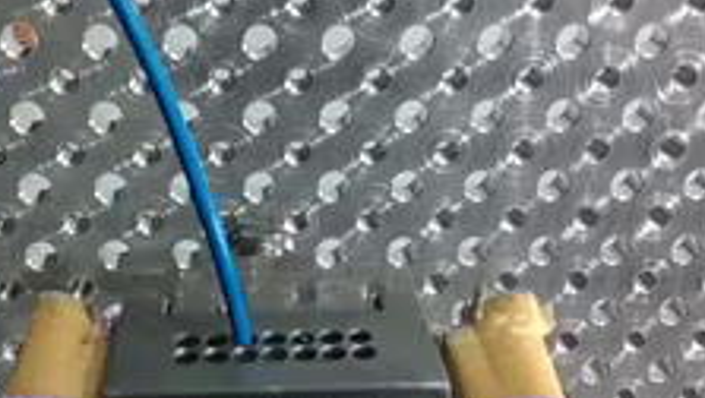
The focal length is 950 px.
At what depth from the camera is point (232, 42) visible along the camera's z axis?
9.24 inches

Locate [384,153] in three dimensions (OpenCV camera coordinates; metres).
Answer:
(0.008, -0.012, 0.252)

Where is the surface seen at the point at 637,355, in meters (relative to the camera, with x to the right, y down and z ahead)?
(0.083, 0.046, 0.288)

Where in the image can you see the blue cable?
(134,26)

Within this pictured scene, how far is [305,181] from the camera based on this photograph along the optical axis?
0.827 ft

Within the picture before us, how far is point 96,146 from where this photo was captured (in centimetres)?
24.1

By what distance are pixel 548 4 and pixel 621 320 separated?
0.317 feet

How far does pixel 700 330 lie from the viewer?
0.940 feet

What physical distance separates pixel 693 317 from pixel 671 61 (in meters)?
0.079

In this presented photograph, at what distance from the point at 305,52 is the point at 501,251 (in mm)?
79

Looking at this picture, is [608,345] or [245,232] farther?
[608,345]

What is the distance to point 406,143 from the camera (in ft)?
0.824

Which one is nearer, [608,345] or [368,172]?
[368,172]

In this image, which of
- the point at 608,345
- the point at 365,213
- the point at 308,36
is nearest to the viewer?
the point at 308,36

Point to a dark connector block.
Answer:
[273, 371]

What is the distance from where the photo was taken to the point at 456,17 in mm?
239

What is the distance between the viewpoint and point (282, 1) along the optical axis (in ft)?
0.762

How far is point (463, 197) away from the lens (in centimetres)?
26.0

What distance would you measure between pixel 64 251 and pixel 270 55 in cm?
7.7
